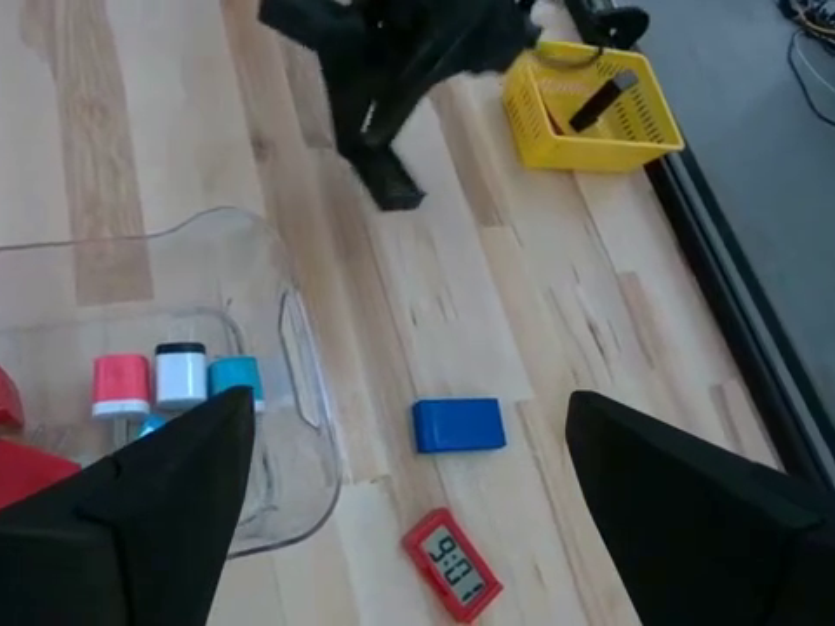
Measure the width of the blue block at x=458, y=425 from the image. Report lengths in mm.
38 millimeters.
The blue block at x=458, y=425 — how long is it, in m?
0.065 meters.
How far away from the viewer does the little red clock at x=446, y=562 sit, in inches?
14.0 inches.
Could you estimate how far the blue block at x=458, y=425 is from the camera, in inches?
15.3 inches.
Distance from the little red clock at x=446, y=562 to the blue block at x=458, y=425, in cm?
8.9 centimeters.
